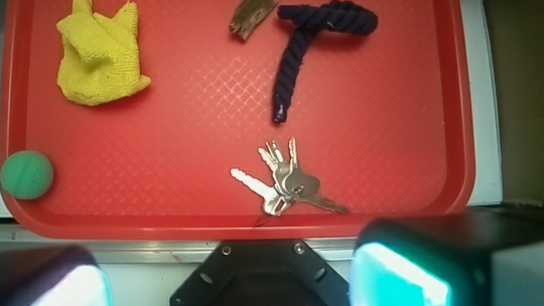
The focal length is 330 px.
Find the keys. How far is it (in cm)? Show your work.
Position in the image: (284, 179)
Opposite edges: (263, 209), (311, 174)
Span in the image = sqrt((311 - 263)^2 + (209 - 174)^2) = 59 px
Actual span: about 5.0 cm
Depth = focal length * actual span / span in the image = 330 * 5.0 / 59 = 28.0 cm
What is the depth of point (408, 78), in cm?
29.1
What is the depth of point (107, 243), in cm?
27.7
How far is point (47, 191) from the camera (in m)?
0.28
